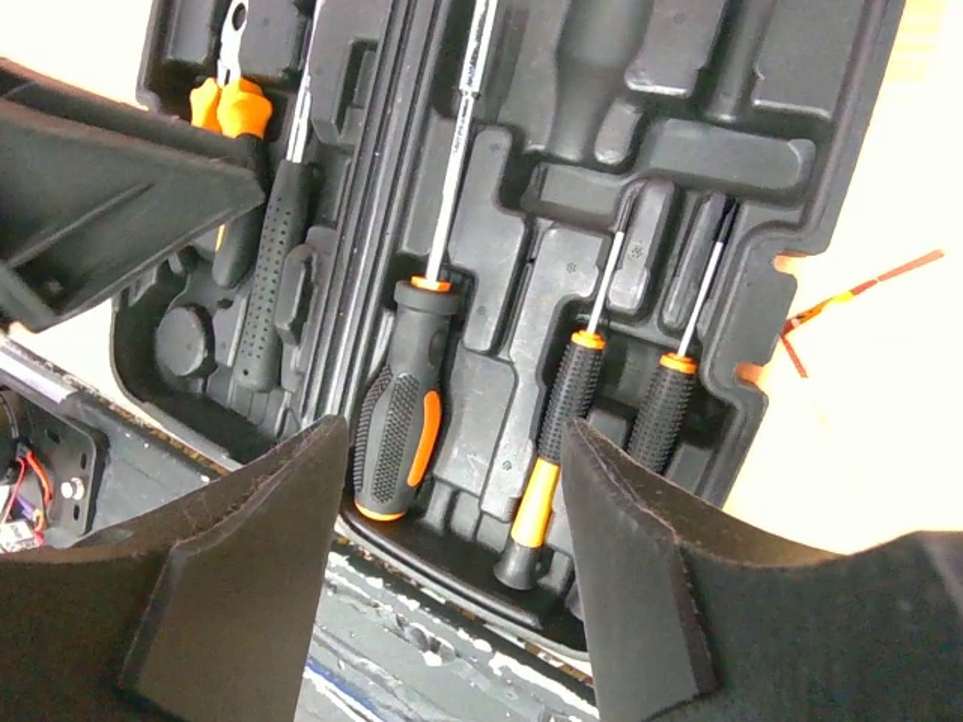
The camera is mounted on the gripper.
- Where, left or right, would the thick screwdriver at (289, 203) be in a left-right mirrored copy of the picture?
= right
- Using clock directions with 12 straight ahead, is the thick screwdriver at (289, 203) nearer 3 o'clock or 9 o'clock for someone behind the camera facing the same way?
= 9 o'clock
